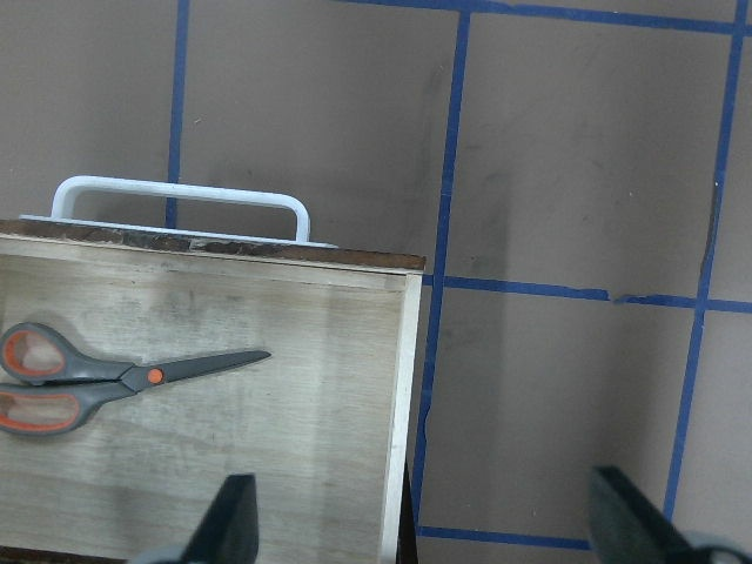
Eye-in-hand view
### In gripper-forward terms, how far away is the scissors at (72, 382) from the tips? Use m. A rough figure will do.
0.21 m.

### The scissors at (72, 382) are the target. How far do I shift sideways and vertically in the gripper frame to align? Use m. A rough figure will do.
Left: 0.23 m / down: 0.03 m.

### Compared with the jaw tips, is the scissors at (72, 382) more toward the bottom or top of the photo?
Top.

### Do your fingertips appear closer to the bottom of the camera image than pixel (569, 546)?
No.

